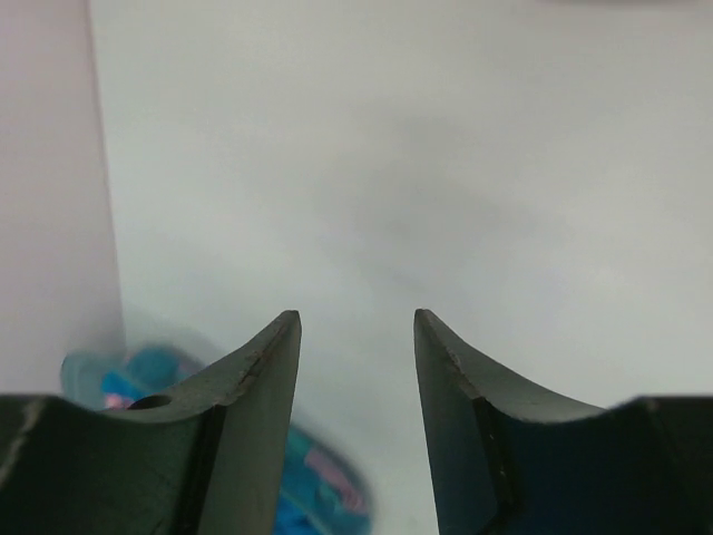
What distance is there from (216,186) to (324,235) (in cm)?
10.4

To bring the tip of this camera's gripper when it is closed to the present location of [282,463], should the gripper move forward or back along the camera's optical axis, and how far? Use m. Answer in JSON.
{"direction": "back", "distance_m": 0.029}

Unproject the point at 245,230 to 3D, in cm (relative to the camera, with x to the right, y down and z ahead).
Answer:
(-9.0, -3.2, 34.0)

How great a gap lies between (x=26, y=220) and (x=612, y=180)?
0.431m

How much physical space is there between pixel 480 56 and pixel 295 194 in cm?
14.7

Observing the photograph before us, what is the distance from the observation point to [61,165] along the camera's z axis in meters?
0.371

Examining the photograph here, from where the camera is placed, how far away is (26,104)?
332 mm

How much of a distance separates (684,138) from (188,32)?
304 mm

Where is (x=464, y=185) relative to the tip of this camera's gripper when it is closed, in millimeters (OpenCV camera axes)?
(59, -65, 90)

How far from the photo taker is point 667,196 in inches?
7.63

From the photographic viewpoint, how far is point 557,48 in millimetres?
196

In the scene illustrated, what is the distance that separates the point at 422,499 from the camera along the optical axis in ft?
1.136

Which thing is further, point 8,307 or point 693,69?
point 8,307

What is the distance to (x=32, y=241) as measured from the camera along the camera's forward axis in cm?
37.5

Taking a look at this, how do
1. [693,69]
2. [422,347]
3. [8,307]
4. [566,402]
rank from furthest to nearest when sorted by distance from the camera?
[8,307] → [693,69] → [422,347] → [566,402]

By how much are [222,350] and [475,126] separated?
0.308m

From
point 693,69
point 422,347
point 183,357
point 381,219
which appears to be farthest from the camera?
point 183,357

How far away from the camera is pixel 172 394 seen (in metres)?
0.080

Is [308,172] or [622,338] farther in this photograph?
[308,172]

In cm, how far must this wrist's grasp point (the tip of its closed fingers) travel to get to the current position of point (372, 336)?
16.4

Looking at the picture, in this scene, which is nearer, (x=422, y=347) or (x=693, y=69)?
(x=422, y=347)

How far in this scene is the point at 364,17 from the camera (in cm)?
23.6

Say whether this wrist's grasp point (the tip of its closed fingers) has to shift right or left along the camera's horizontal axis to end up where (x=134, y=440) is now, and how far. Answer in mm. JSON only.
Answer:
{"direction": "left", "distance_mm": 22}

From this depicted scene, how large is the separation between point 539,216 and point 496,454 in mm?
186

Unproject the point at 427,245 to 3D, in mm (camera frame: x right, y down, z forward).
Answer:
(40, -15, 263)

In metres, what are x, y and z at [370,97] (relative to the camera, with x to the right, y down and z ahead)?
(0.006, -0.100, 0.250)

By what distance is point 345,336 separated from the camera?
324 mm
